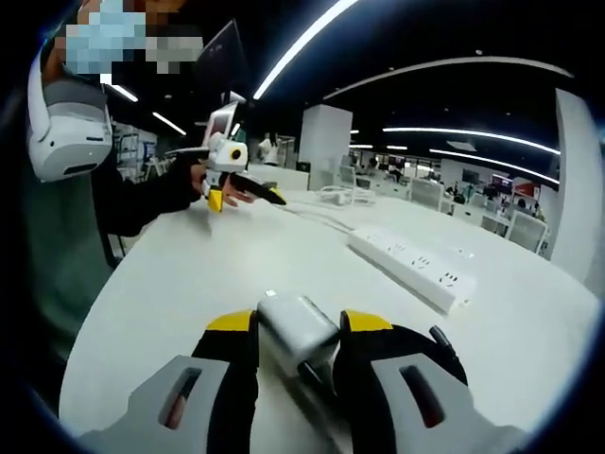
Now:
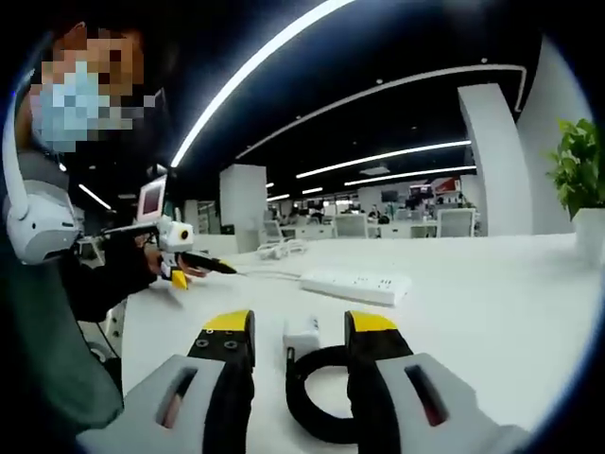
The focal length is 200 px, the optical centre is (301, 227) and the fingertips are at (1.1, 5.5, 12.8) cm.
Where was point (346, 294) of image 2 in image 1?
[397, 273]
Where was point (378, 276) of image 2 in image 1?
[442, 265]
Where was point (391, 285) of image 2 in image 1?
[455, 284]
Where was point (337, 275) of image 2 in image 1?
[394, 244]
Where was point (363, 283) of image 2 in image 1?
[422, 267]
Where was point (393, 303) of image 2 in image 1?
[448, 309]
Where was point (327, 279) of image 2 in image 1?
[382, 244]
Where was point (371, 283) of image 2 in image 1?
[433, 271]
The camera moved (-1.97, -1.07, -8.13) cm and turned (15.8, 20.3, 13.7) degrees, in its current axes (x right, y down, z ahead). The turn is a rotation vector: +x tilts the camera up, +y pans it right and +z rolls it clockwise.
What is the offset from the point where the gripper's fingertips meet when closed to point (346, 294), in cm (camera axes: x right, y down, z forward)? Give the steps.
In image 1: (397, 273)
Lens distortion: too large to triangulate
Depth ≈ 33.4 cm
Right of the camera ≈ 8.0 cm
Down from the camera ≈ 11.9 cm
From the fingertips = (right, down, depth) − fingertips = (8.0, 11.9, 33.4) − (1.1, 5.5, 12.8) = (6.9, 6.4, 20.6) cm
If I closed now, would that point be between the fingertips? no
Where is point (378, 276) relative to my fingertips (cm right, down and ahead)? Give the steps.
In image 1: (442, 265)
Lens distortion: too large to triangulate
Depth ≈ 32.2 cm
Right of the camera ≈ 13.5 cm
Down from the camera ≈ 8.5 cm
From the fingertips = (right, down, depth) − fingertips = (13.5, 8.5, 32.2) − (1.1, 5.5, 12.8) = (12.4, 3.0, 19.4) cm
If I closed now, would that point be between the fingertips? no
